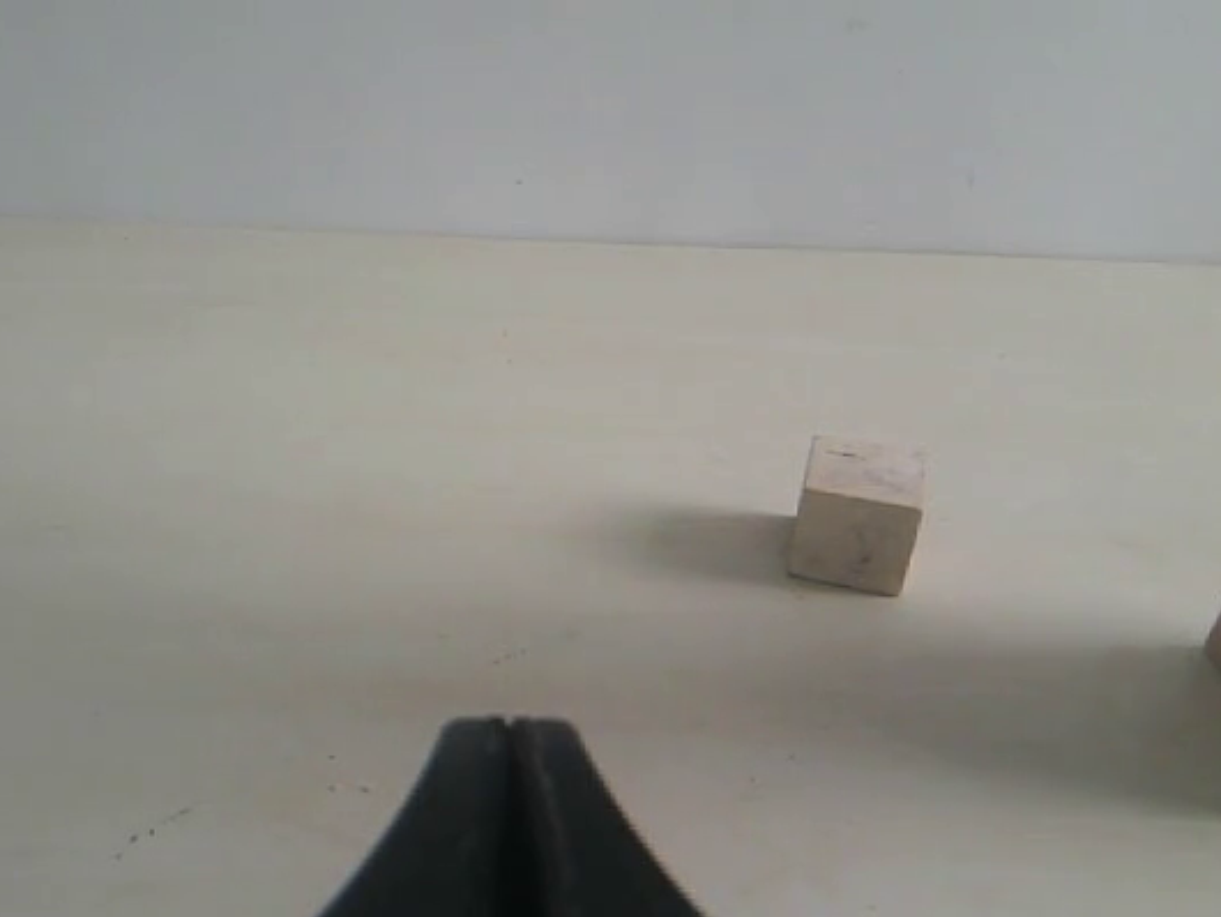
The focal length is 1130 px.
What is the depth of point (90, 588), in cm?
40.6
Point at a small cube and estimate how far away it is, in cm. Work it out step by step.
Position in the image: (862, 501)
Edge pixels: (845, 587), (874, 442)
Size in pixels = √((874 - 845)² + (587 - 442)²) = 148 px
True size ≈ 5.4 cm
Depth = focal length × true size / size in pixels = 1130 × 5.4 / 148 = 41.2 cm
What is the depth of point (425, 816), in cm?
9.3
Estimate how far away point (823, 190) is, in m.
0.643
